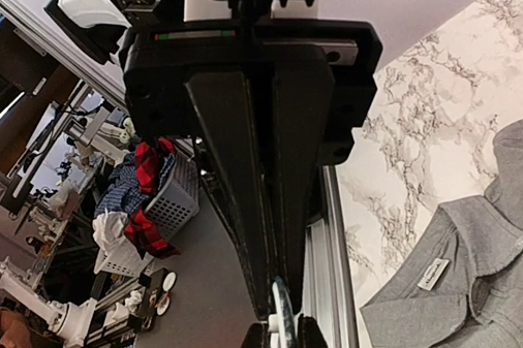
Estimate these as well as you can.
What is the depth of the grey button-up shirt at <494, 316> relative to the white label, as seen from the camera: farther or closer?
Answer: closer
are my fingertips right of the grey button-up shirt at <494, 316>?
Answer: nope
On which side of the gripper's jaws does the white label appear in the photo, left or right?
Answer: right
